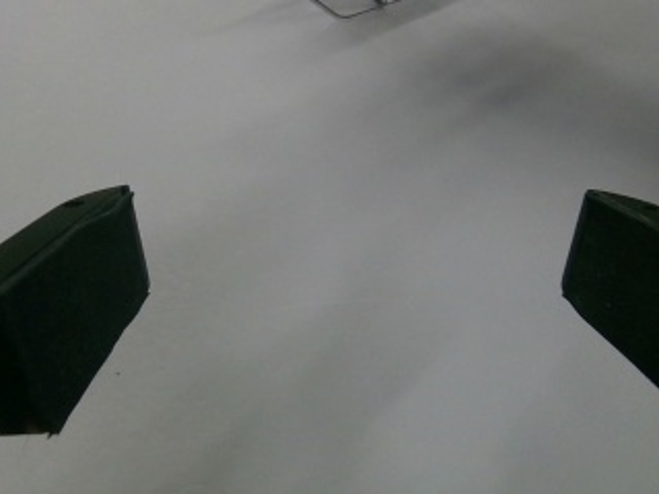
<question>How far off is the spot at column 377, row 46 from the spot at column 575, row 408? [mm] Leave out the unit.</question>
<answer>243</answer>
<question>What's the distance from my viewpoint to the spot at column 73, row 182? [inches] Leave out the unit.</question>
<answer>8.1</answer>
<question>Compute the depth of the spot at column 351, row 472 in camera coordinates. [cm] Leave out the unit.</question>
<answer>14.9</answer>
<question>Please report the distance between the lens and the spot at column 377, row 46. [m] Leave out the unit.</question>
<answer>0.299</answer>
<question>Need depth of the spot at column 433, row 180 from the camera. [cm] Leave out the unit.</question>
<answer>23.2</answer>
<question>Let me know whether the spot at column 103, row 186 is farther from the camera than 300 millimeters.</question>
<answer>No.</answer>
